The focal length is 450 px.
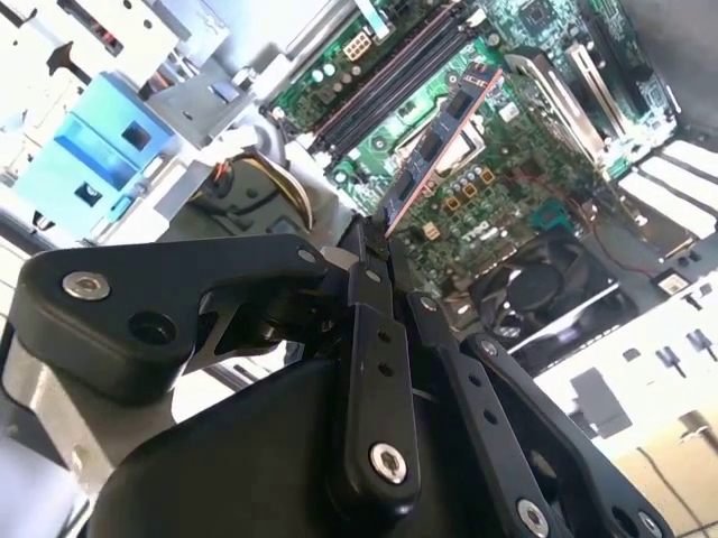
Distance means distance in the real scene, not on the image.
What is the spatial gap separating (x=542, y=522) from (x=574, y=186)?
0.383 m

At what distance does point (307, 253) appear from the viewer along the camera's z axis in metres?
0.112

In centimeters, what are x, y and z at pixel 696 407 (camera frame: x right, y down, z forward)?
(42.6, 17.6, 55.3)

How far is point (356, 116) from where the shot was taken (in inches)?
13.70

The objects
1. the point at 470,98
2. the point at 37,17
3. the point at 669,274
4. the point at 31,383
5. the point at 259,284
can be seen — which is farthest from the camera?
the point at 669,274

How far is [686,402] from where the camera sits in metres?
0.547

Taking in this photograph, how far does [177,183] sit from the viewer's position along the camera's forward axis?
27.4 cm

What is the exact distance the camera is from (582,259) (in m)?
0.312

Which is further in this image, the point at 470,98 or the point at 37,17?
the point at 37,17

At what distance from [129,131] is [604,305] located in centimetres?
29.7

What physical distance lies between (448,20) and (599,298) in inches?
8.65

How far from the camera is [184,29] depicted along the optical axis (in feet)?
0.931

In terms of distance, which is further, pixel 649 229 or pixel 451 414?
pixel 649 229

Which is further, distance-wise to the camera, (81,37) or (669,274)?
(669,274)

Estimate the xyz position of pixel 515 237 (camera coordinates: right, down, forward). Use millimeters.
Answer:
(147, -29, 413)

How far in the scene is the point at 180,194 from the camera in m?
0.269

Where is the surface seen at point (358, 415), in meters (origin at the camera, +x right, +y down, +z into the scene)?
(0.000, 0.023, 0.068)

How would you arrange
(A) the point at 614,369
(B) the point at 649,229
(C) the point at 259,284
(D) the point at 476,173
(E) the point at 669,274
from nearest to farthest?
1. (C) the point at 259,284
2. (E) the point at 669,274
3. (B) the point at 649,229
4. (D) the point at 476,173
5. (A) the point at 614,369

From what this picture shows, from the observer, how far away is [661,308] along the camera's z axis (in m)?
0.268

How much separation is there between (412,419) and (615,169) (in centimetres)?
39.4

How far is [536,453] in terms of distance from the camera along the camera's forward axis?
3.63 inches

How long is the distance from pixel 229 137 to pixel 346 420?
30.9 centimetres

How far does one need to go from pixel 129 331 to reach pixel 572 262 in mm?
314
